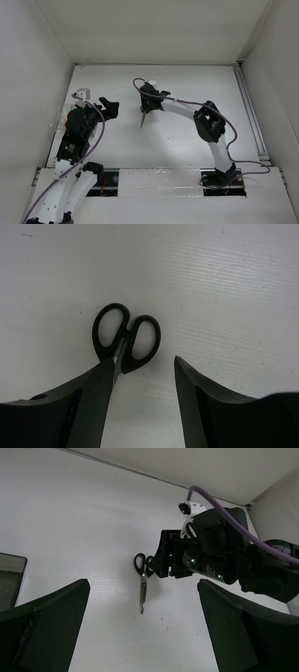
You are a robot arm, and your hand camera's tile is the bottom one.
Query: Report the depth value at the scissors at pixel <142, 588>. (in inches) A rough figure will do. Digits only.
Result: 18
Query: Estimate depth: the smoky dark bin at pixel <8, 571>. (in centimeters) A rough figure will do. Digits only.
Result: 34
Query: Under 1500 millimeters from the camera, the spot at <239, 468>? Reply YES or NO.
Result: YES
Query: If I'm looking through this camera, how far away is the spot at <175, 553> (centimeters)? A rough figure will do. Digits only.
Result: 36
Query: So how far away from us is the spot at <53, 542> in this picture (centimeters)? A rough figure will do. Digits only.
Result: 40
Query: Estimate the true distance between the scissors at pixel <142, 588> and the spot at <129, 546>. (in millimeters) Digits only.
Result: 118
